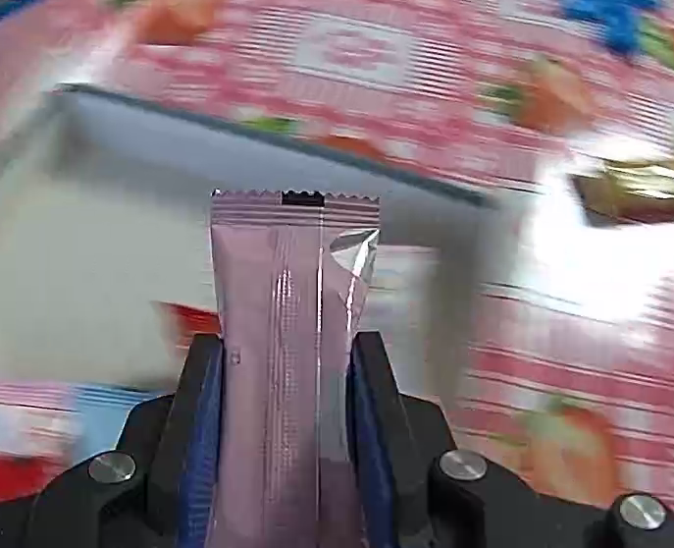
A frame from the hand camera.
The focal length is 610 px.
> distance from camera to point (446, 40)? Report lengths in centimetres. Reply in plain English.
Estimated at 37.0 cm.
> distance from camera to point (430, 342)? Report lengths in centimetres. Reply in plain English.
Estimated at 23.9 cm.
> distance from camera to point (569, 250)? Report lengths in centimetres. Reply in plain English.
Estimated at 27.6 cm.
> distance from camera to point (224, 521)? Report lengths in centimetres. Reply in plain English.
Estimated at 10.1 cm.
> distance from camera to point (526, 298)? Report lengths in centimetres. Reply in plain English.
Estimated at 25.9 cm.
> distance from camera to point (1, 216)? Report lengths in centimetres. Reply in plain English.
Estimated at 23.6 cm.
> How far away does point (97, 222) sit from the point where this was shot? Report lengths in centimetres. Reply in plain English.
25.2 cm from the camera.
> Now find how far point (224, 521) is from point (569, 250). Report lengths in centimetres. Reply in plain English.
Straight line: 22.6 cm.
